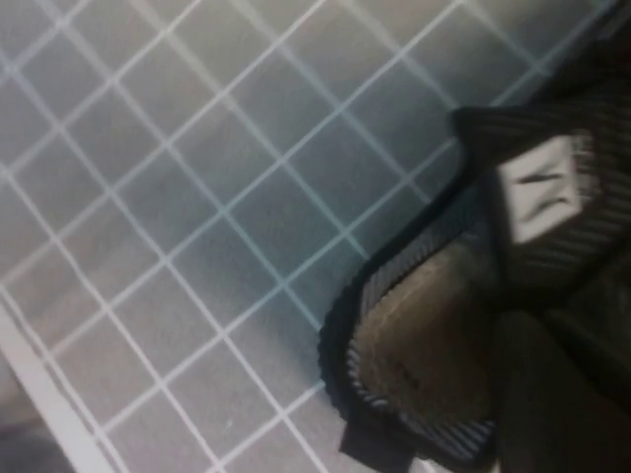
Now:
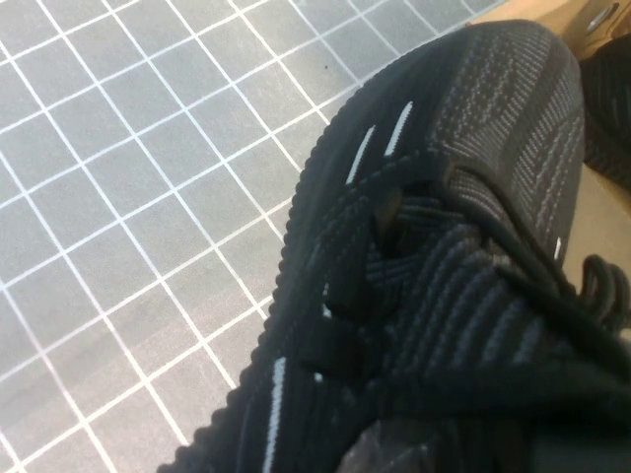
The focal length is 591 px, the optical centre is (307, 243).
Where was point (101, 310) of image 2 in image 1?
[220, 84]
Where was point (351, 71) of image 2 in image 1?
out of view
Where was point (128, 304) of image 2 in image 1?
[250, 73]
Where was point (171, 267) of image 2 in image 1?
[292, 19]
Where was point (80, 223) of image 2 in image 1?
out of view
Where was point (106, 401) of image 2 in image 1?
[244, 185]
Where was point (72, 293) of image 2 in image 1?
[186, 68]
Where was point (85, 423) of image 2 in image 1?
[225, 211]
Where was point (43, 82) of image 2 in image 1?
out of view
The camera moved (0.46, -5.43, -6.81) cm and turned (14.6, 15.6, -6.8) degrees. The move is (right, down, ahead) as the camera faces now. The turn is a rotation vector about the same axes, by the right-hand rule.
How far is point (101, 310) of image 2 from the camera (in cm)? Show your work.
In image 1: (220, 84)
Lens distortion: small
Corrected for the turn = (220, 84) rotated by (-14.6, -15.6, 6.8) degrees = (63, 213)
Shift in y = 213 - 310 = -97 px
Pixels from centre = 213 - 243 = -30 px
Depth = (focal length * move down - pixels from centre * move ahead) / shift = (591 * (-5.43) - (-30) * (-6.81)) / (-97) = (-3209.13 - 204.3) / (-97) = -3413.43 / (-97) = 35.2 cm
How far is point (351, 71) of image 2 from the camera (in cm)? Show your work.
In image 1: out of view, so can't triangulate
Depth by eye ~ 44.1 cm
